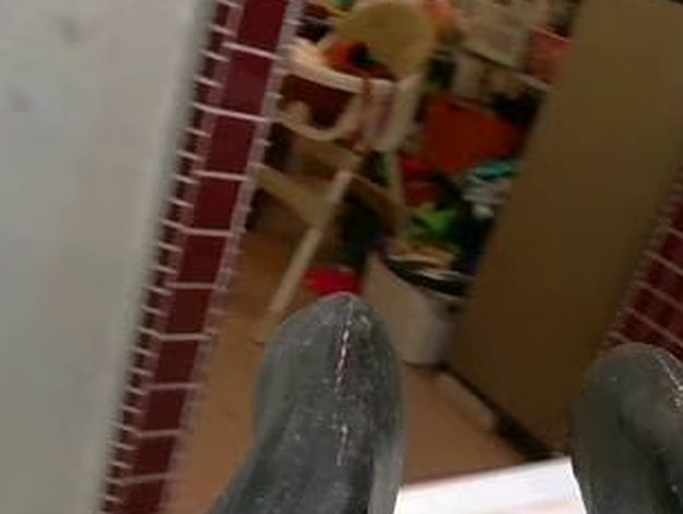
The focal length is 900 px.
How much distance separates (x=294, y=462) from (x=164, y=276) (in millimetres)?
763

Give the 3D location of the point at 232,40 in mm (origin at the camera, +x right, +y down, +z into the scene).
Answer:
(-87, -174, 761)

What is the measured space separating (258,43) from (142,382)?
1.074ft

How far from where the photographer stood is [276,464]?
0.069 metres

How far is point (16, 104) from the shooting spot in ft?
2.259

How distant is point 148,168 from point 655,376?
0.708m

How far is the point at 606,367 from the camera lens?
3.75 inches

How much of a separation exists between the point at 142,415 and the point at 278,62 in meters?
0.354

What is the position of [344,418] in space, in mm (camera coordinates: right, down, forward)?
(0, 14, 75)

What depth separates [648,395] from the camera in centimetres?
8.4

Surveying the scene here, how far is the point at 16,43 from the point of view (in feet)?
2.200

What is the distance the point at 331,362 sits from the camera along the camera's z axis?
8.4 cm

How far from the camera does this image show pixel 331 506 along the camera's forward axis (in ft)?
0.211

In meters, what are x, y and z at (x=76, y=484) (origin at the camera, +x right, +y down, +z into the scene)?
(-0.252, 0.217, 0.852)

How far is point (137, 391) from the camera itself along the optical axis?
0.851 metres

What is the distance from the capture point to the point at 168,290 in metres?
0.827
